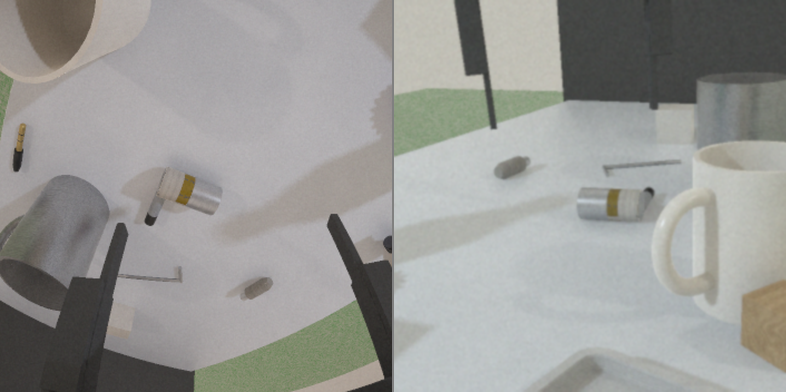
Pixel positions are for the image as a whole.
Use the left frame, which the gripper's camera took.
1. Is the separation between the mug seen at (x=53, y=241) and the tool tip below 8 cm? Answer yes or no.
No.
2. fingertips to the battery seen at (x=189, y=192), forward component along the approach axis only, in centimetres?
7.0 cm.
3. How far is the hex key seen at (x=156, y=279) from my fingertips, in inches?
8.7 in.
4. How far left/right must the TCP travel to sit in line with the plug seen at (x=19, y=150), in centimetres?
Left: 18.7 cm.
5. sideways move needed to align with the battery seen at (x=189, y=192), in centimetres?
Left: 2.5 cm.
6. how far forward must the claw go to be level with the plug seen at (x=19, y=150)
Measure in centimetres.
9.1 cm.
